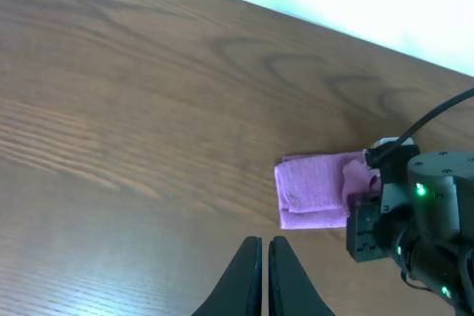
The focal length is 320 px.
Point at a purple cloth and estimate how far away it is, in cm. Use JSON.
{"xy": [318, 178], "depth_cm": 44.6}
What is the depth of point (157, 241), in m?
0.414
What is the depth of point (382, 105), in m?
0.543
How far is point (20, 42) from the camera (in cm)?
44.4
